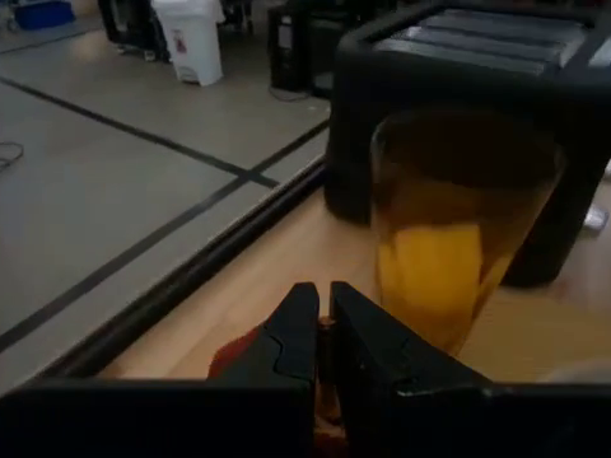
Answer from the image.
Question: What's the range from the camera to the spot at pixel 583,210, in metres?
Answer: approximately 0.318 m

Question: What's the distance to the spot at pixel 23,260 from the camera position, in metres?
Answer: approximately 1.618 m

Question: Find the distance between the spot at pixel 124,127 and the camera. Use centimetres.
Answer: approximately 261.7 cm

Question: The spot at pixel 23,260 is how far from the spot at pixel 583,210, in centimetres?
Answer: approximately 188.3 cm

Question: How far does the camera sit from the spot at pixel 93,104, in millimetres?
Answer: approximately 2896 mm

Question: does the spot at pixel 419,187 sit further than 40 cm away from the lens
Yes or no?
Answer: no

